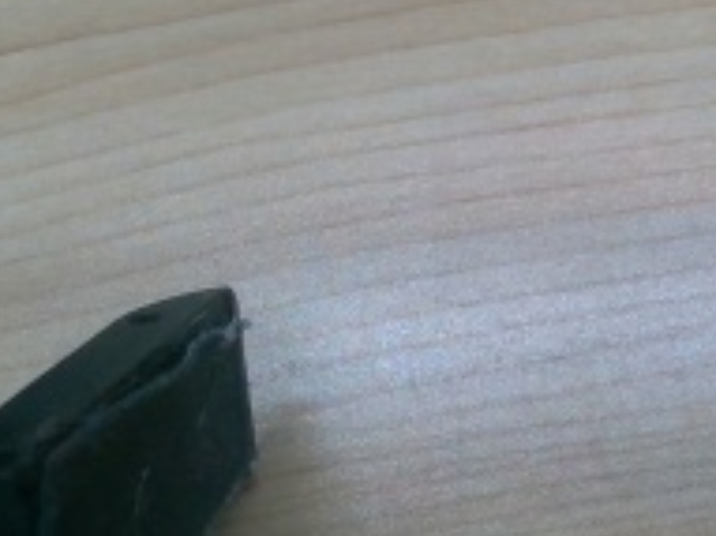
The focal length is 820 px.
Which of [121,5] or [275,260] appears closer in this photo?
[275,260]

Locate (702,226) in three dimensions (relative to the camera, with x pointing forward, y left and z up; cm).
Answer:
(10.7, -4.8, 0.6)

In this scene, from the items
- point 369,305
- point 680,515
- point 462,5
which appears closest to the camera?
point 680,515

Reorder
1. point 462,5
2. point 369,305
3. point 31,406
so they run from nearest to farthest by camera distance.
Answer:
point 31,406 → point 369,305 → point 462,5

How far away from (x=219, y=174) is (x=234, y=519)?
5.0cm

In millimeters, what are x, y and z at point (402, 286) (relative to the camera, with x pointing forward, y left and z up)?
(112, -6, -3)

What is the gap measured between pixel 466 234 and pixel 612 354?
0.027 metres

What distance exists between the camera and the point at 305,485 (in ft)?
0.332

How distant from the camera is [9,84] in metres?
0.141

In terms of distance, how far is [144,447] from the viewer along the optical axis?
73 mm

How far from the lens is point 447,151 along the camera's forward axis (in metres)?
0.121

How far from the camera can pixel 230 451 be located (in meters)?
0.087

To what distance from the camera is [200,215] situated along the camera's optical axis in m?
0.123

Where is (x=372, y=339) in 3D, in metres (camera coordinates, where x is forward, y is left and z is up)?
(0.109, -0.002, -0.009)

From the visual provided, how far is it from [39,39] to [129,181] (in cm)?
3.4

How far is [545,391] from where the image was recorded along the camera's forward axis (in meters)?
0.101

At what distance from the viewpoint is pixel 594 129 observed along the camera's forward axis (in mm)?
118

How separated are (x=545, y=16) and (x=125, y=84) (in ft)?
0.220

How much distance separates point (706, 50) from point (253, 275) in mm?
78

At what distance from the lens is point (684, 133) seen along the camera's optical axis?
0.115 metres

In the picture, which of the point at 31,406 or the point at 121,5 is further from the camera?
the point at 121,5

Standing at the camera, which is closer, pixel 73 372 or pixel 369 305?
pixel 73 372

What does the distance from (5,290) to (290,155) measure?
4.2 cm
